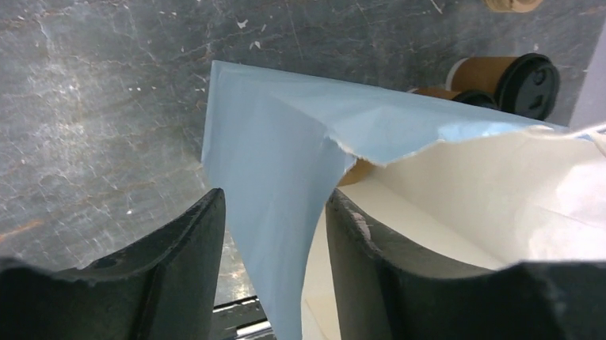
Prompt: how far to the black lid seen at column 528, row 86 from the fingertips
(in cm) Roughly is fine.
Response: ~37 cm

